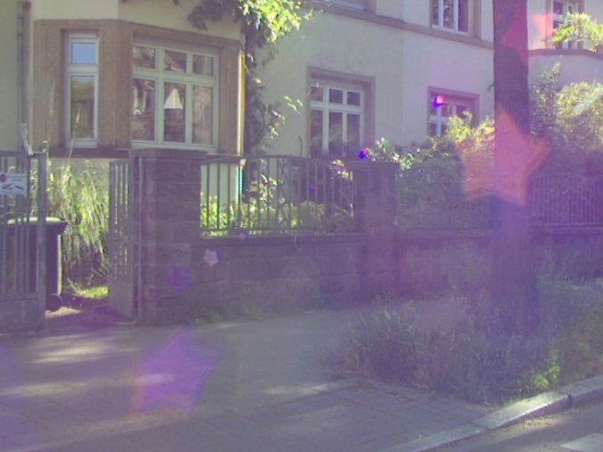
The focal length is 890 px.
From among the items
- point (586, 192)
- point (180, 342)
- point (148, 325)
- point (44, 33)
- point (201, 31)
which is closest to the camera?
point (180, 342)

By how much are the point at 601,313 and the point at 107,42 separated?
316 inches

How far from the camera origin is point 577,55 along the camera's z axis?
2316cm

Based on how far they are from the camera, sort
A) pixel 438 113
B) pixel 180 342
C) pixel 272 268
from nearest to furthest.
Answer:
1. pixel 180 342
2. pixel 272 268
3. pixel 438 113

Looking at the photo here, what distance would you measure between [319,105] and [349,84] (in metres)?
1.13

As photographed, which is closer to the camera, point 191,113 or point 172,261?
point 172,261

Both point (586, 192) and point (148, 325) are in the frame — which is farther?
point (586, 192)

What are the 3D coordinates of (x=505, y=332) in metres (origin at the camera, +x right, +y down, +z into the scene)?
(1.82, 0.91, 8.03)

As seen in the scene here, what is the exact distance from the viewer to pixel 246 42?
15.9 meters

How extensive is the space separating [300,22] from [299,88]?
1264 millimetres

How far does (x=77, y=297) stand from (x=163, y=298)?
85.4 inches

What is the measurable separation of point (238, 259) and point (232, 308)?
53cm

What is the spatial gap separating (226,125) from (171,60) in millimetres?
3155

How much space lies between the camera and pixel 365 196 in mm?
11544

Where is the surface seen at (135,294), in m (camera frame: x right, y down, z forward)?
(-1.76, 0.69, 9.30)

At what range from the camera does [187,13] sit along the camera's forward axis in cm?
1402

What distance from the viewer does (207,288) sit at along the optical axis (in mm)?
9642

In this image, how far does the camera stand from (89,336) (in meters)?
8.22

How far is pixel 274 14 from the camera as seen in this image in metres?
15.1

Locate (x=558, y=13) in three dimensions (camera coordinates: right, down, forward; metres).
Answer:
(7.16, -5.72, 24.89)

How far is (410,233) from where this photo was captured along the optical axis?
39.8ft

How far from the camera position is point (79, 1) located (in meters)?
13.1

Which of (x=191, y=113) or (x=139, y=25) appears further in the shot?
(x=191, y=113)
